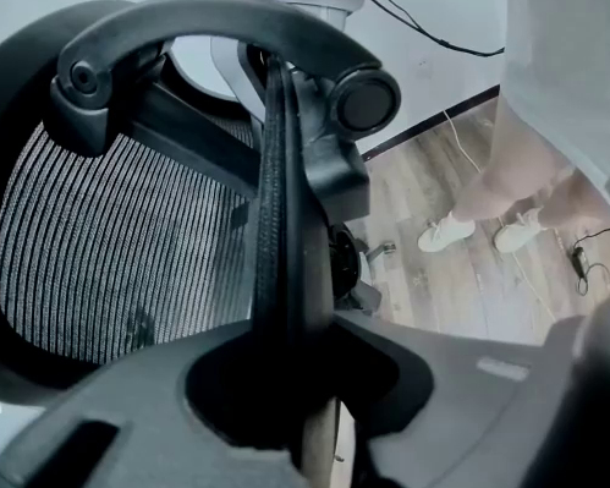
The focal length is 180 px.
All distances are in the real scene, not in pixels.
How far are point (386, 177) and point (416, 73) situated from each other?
0.66m

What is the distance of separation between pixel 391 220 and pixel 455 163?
51.6cm

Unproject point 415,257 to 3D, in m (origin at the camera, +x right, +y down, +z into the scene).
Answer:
(0.589, 0.080, 0.921)

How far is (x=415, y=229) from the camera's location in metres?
0.95

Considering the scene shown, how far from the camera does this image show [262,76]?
0.11 metres

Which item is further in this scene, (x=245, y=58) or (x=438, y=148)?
(x=438, y=148)

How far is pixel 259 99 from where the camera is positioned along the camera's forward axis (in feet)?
0.41

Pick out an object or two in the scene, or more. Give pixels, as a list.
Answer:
- round knob (366, 100)

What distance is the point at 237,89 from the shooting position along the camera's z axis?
120mm

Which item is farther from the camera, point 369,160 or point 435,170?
point 369,160

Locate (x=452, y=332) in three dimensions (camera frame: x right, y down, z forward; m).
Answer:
(0.707, 0.434, 0.726)

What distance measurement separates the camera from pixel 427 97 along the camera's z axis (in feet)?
2.65

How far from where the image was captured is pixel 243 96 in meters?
0.12

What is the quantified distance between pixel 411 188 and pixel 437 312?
2.278 ft

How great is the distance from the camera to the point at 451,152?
862mm

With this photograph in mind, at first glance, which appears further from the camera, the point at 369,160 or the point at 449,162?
the point at 369,160

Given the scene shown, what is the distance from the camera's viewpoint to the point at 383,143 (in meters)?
1.11

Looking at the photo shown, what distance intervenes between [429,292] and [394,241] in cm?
33.5
